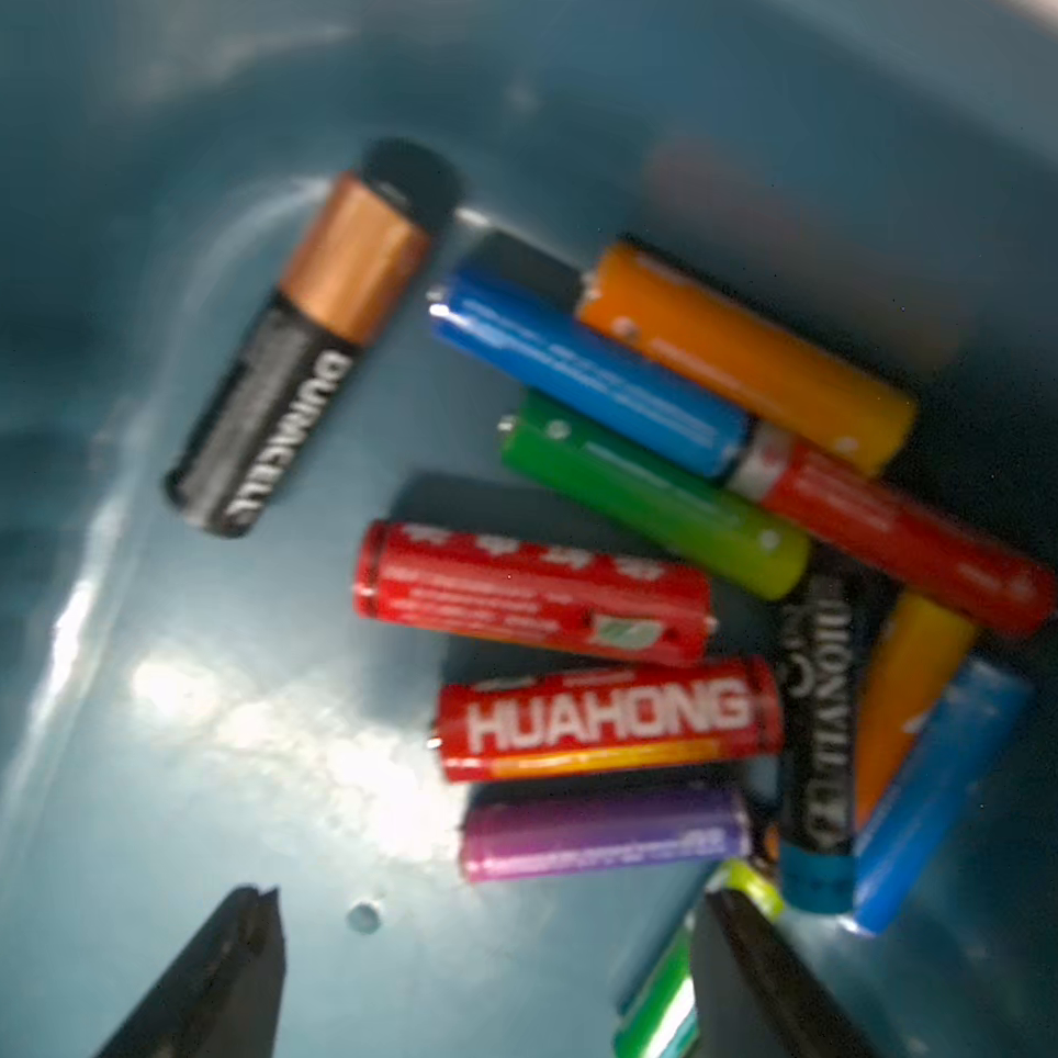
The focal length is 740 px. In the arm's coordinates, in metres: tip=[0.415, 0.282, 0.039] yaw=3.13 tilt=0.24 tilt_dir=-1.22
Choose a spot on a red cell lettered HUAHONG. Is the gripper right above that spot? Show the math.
Red cell lettered HUAHONG: at (603, 717)
Spot straight below the gripper: (481, 838)
Gap right in the picture: about 0.018 m
Gap up in the picture: about 0.021 m
Picture right, in the arm's axes = (cos(yaw), sin(yaw)) = (cos(3.13), sin(3.13)) = (-1.000, 0.012)
Picture up, in the arm's axes = (-sin(yaw), cos(yaw)) = (-0.012, -1.000)
Move = gap right * picture right + gap up * picture up = 0.018 * (-1.000, 0.012) + 0.021 * (-0.012, -1.000) = (-0.018, -0.021) m
Goal = tip + move = (0.415, 0.282) + (-0.018, -0.021) = (0.397, 0.261) m
Length of the move = sqrt((-0.018)^2 + (-0.021)^2) = 0.028 m
Lined up (within 0.02 m)? 0.028 >= 0.02, so no
